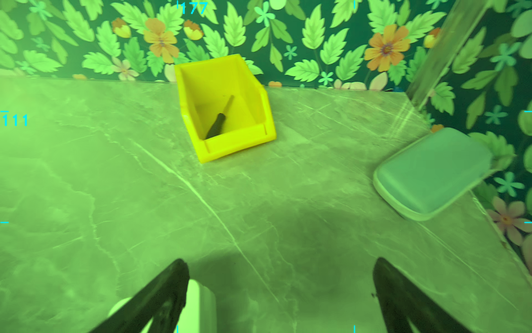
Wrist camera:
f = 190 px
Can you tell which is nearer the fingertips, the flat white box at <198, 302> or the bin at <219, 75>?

flat white box

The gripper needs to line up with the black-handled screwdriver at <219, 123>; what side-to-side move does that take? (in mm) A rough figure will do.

left: 92

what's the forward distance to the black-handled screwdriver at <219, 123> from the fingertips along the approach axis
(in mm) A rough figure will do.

258

